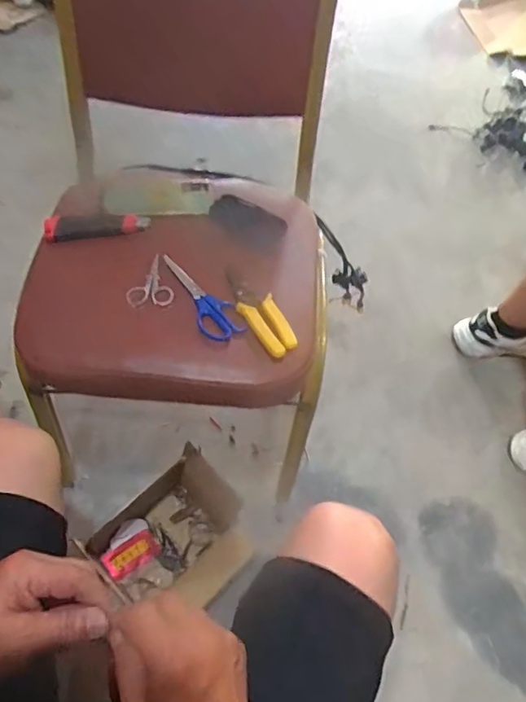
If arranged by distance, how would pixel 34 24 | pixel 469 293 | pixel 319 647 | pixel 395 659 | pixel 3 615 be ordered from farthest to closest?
pixel 34 24 → pixel 469 293 → pixel 395 659 → pixel 319 647 → pixel 3 615

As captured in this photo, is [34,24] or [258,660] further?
[34,24]

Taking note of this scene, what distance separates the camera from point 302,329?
0.694 meters

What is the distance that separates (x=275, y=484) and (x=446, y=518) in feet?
1.072

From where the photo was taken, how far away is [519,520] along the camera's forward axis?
1.086m

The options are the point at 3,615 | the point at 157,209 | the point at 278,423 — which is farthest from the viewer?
the point at 278,423

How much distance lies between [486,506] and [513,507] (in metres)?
0.050

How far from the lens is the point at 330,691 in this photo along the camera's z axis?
540 mm

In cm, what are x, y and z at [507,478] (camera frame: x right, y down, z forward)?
(49.0, 25.5, 110.1)

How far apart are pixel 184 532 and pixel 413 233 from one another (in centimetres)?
103.1

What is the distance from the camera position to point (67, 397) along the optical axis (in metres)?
1.091

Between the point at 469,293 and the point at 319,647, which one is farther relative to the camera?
the point at 469,293

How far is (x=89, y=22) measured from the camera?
67.1cm

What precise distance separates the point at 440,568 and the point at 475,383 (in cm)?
41.9

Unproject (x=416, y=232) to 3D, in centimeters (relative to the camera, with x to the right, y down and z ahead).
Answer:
(43.0, -33.2, 154.1)

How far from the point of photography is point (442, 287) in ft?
4.152

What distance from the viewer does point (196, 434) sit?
1109 millimetres

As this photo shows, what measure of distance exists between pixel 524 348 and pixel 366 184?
658 millimetres

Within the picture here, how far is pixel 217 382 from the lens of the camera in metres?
0.663

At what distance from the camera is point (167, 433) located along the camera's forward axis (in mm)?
1107

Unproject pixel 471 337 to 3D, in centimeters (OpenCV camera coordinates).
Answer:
(47.4, -3.0, 124.7)

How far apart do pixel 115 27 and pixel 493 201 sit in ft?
3.932

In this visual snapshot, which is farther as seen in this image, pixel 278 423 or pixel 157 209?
pixel 278 423
